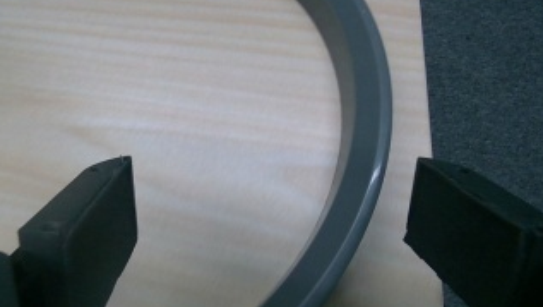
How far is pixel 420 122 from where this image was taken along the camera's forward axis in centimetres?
16.0

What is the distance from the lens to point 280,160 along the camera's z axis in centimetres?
14.7

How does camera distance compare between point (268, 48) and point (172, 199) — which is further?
point (268, 48)

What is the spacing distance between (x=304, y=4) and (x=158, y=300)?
0.481ft

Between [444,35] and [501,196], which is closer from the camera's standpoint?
[501,196]

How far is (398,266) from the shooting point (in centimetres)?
13.3

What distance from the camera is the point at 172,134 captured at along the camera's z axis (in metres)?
0.15

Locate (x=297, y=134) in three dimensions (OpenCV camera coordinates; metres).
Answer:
(0.010, -0.008, 0.153)

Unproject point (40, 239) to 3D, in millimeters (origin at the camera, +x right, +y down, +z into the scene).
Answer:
(-38, 14, 58)

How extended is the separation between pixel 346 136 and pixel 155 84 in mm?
84

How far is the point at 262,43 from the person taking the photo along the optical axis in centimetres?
17.3

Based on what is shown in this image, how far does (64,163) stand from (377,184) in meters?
0.12

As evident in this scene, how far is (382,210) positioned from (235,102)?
2.86 inches

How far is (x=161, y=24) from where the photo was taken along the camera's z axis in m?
0.17

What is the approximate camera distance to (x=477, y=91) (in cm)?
98.4

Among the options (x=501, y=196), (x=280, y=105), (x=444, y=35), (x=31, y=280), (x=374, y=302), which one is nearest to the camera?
(x=31, y=280)

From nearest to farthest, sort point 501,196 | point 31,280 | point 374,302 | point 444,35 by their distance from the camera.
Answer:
point 31,280, point 501,196, point 374,302, point 444,35

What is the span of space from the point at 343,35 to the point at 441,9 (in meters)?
1.11

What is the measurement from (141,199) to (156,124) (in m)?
0.03

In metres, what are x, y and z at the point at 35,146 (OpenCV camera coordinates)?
(-0.095, -0.003, 0.141)

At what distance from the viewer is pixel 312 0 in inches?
6.92

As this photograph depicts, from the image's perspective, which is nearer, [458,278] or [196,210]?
[458,278]

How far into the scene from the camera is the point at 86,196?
69 mm
